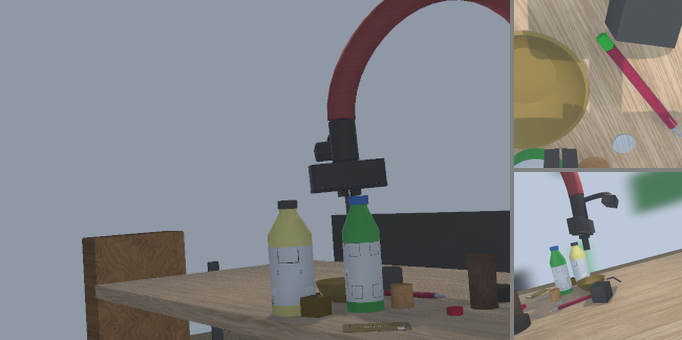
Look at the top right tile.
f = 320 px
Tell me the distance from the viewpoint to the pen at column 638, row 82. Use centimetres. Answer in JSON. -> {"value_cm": 26.9}
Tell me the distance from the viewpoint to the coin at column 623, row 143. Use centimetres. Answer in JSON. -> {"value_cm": 30.6}
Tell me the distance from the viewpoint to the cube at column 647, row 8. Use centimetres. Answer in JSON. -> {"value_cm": 20.6}
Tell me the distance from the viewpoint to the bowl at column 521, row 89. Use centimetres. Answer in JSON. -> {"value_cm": 26.1}
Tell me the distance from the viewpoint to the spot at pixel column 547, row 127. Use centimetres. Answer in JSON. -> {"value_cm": 26.1}
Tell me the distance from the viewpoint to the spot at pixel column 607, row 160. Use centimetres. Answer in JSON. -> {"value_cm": 31.6}
